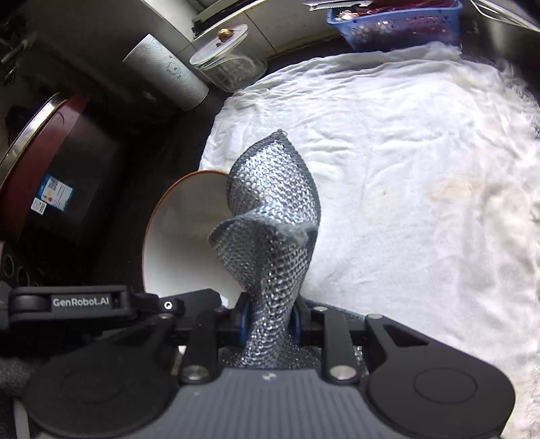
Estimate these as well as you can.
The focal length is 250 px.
> Where in the image can you see the paper roll?
[168, 74]
> Point to a white towel, then give the depth in inches.
[405, 168], 6.2 inches
